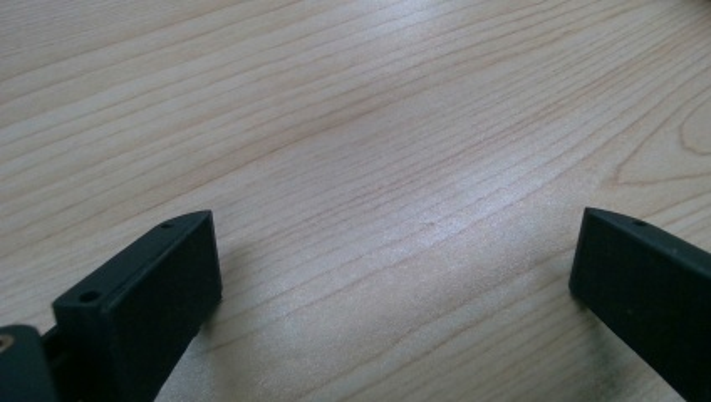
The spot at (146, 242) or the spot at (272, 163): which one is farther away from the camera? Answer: The spot at (272, 163)
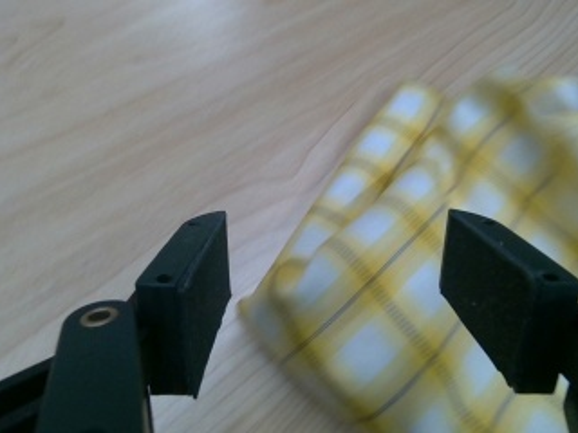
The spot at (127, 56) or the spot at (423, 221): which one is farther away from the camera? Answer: The spot at (127, 56)
